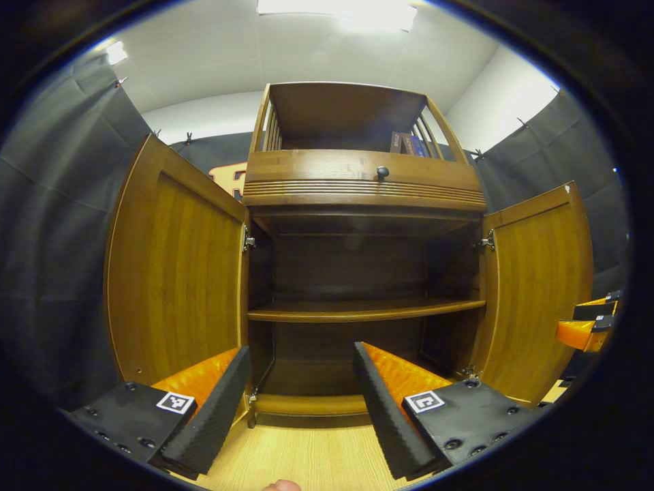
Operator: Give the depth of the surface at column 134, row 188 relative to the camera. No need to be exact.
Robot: 13 cm.
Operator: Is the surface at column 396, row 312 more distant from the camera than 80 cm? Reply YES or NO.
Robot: NO.
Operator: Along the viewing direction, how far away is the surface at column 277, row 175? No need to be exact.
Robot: 43 cm.
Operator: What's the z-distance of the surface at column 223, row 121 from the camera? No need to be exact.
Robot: 169 cm.
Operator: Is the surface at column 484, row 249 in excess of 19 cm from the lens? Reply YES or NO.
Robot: YES.
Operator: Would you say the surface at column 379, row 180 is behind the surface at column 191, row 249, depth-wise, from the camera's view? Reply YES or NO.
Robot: YES.
